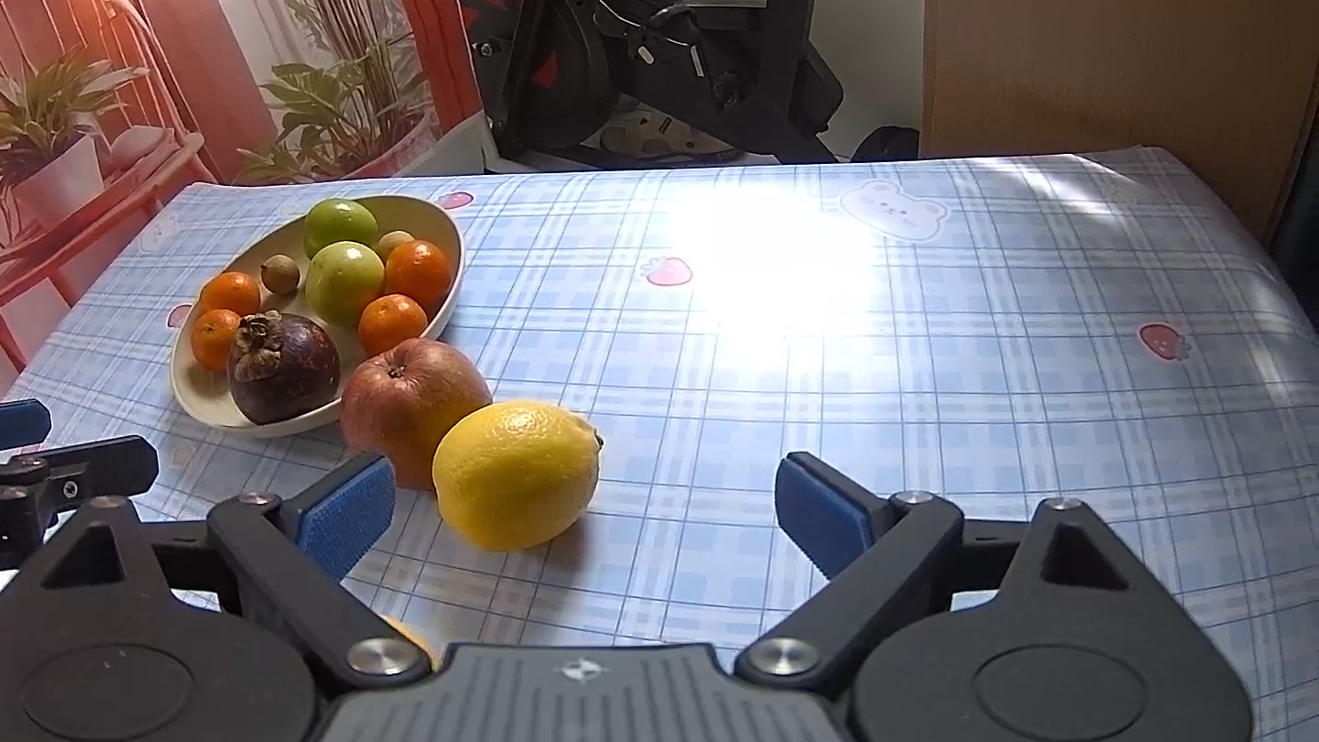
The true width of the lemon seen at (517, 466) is 59 mm.
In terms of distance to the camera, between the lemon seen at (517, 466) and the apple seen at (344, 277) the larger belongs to the apple.
